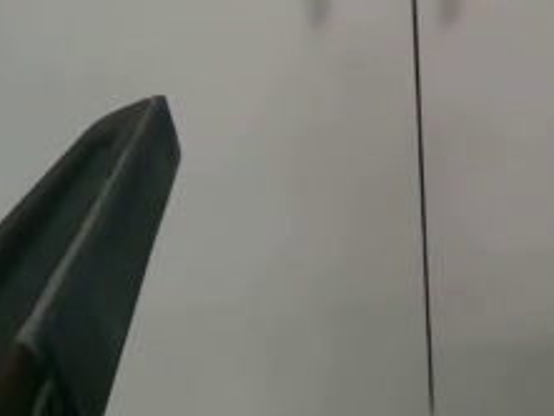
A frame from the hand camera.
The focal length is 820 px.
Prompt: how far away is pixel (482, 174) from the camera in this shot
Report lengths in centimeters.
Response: Approx. 55.1 cm

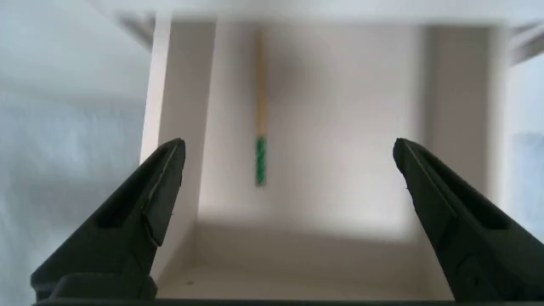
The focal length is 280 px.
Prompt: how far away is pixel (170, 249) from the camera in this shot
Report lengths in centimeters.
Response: Approx. 34.4 cm

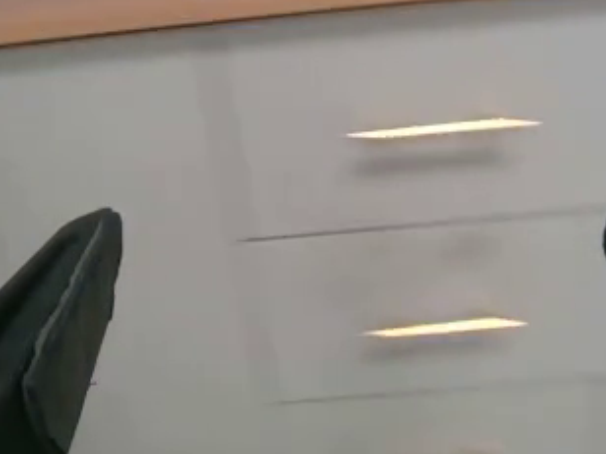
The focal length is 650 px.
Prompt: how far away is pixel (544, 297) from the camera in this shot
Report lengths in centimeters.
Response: Approx. 68.6 cm

